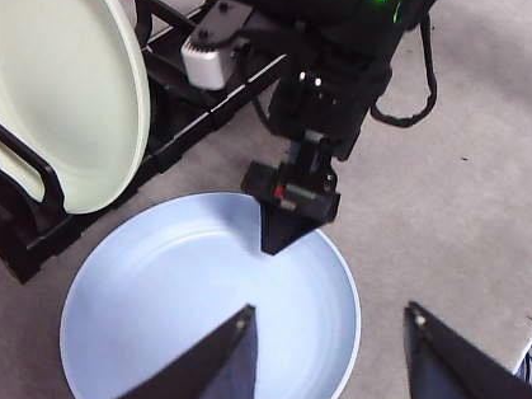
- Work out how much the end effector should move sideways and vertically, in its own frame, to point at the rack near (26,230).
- 221 millimeters to the left; 91 millimeters down
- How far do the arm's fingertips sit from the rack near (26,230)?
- About 362 millimeters
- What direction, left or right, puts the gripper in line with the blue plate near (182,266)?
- Left
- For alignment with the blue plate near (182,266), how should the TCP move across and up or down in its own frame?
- 112 millimeters to the left; 123 millimeters down
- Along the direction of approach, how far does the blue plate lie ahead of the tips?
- About 278 millimeters
